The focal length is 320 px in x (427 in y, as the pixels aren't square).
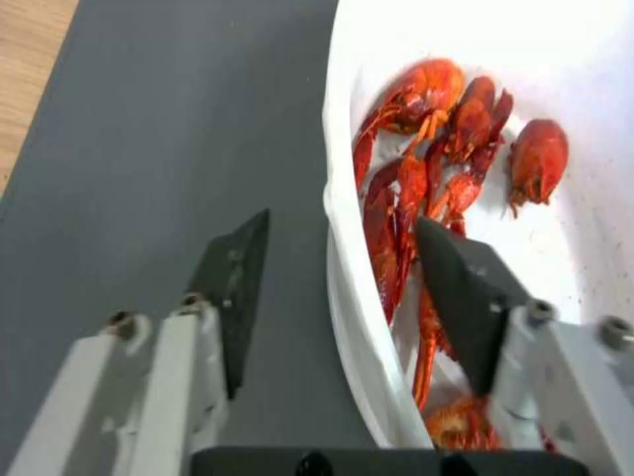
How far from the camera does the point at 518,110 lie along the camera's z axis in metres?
0.206

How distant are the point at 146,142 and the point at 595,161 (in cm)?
26.5

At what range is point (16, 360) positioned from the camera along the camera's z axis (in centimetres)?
13.8

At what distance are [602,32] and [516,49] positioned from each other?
0.129 ft

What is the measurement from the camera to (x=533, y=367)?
75mm

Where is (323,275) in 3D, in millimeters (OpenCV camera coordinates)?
(4, 15, 176)

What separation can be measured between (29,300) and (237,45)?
0.151 m

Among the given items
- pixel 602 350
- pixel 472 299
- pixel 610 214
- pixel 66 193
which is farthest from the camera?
pixel 610 214

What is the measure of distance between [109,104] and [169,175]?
4.6 cm

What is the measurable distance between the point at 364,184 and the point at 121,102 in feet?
0.466

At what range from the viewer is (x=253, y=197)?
7.04 inches

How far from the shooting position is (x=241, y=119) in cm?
19.0

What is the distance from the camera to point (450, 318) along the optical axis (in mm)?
104

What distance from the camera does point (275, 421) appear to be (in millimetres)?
152

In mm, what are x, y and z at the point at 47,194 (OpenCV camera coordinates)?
(-133, -17, 158)

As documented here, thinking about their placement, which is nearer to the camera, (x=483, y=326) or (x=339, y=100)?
(x=483, y=326)

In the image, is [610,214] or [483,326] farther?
[610,214]

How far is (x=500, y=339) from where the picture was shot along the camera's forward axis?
0.084m

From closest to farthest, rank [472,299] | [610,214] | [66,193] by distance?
[472,299], [66,193], [610,214]

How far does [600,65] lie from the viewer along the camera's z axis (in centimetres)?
17.8

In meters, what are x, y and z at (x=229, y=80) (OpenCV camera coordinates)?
(-0.053, -0.073, 0.196)

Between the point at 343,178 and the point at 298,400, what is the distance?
0.093 m

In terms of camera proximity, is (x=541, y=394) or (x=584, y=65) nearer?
(x=541, y=394)
